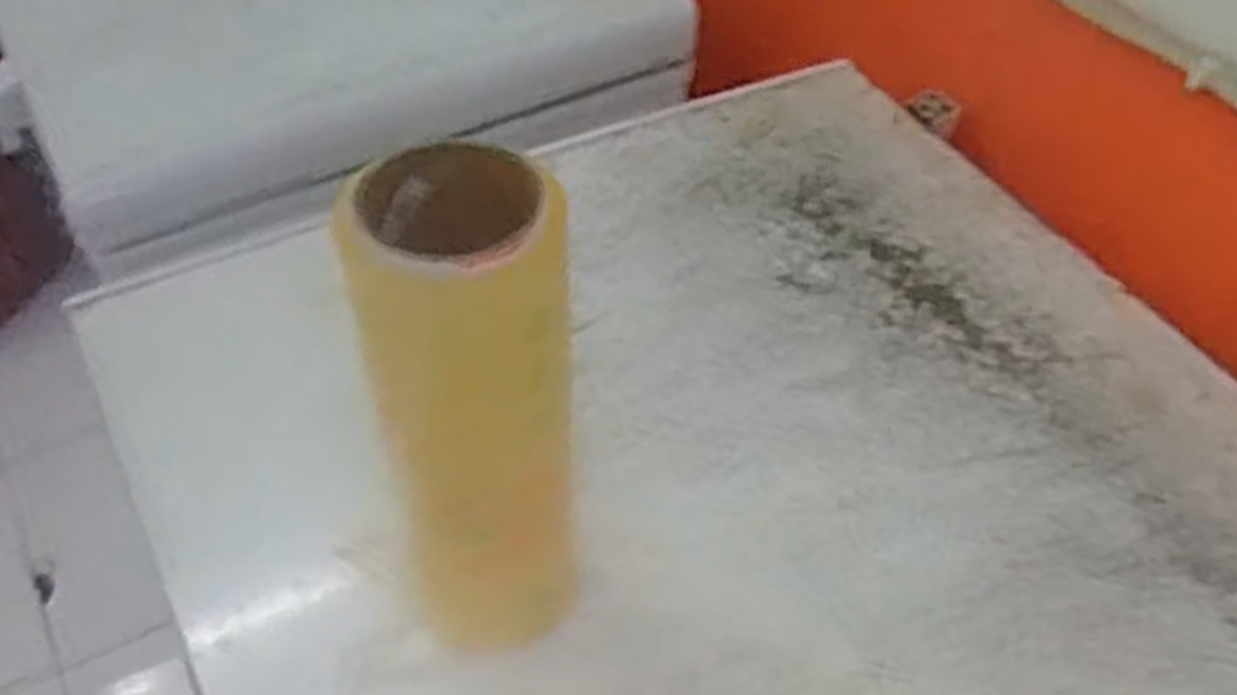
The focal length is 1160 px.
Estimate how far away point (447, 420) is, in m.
0.533
